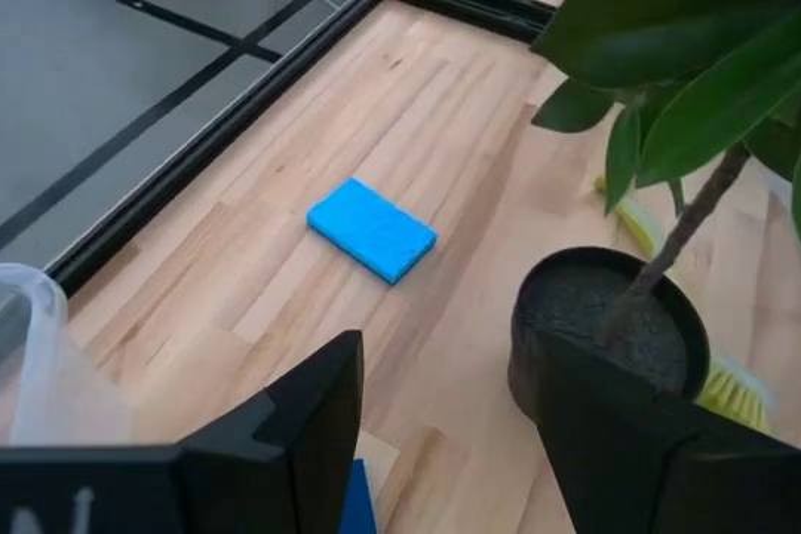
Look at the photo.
With respect to the gripper tips, the lateral displacement of the blue brush @ (x=359, y=511) is 4.0 centimeters to the left.
The distance from the fingertips to the yellow-green dish brush @ (x=734, y=398) is 34.0 centimeters.
On the wrist cam picture, the blue brush @ (x=359, y=511) is away from where the fingers aim, vertically, by 19.6 centimeters down.
Distance from the fingertips to the blue sponge @ (x=365, y=224): 33.0 centimeters.
Projected onto the approach axis, the distance from the fingertips to the blue brush @ (x=359, y=511) comes to 14.1 centimeters.
